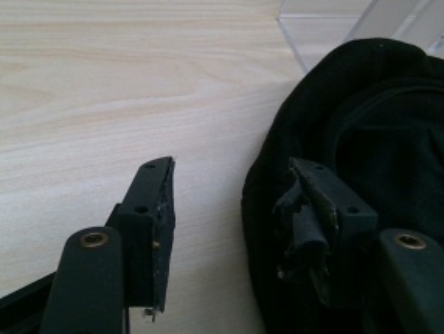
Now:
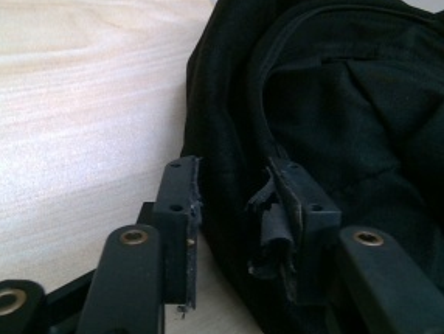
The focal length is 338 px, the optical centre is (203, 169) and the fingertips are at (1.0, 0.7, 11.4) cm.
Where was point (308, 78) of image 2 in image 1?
[388, 136]
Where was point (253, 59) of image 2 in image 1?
[340, 108]
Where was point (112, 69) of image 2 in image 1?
[212, 113]
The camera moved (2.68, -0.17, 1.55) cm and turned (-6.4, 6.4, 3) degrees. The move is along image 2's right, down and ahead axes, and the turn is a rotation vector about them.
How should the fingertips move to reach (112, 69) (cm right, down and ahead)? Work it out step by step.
In image 1: (212, 113)
Lens distortion: small
Without the rotation = (212, 113) rotated by (6.4, -6.4, -3) degrees = (170, 74)
Shift in x = 170 − 112 = 58 px
Pixels from centre = 170 − 203 = -33 px
Depth = (focal length × move right − pixels from centre × move ahead) / shift = (338 × 2.68 − (-33) × 1.55) / 58 = (905.84 − (-51.15)) / 58 = 956.99 / 58 = 16.5 cm
Right of the camera = (x − centre x) × depth / focal length = (112 − 203) × 16.5 / 338 = -4.4 cm
Down from the camera = (y − centre y) × depth / focal length = (69 − 169) × 16.5 / 338 = -4.9 cm
Offset = (right, down, depth) − fingertips = (-4.4, -4.9, 16.5) − (1.0, 0.7, 11.4) = (-5.4, -5.6, 5.1) cm
If I closed now, would that point be between the fingertips? no
